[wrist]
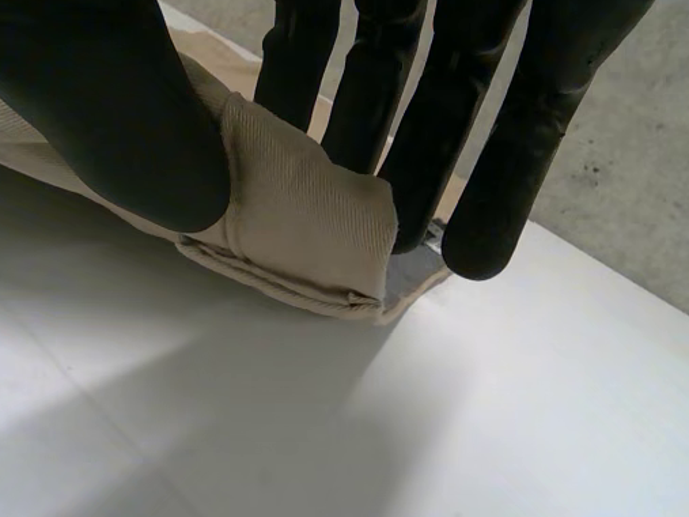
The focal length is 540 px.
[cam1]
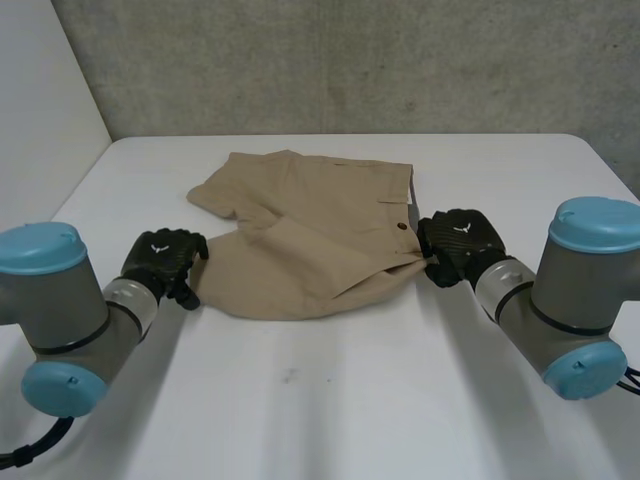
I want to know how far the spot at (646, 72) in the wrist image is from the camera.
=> 53.1 cm
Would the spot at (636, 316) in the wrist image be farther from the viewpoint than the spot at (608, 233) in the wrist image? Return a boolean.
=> false
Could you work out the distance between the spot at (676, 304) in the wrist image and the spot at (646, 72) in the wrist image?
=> 22.9 cm
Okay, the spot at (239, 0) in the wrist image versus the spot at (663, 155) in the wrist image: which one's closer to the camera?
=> the spot at (663, 155) in the wrist image
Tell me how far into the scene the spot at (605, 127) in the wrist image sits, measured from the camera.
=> 55.5 cm
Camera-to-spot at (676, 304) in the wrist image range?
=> 55.4 cm
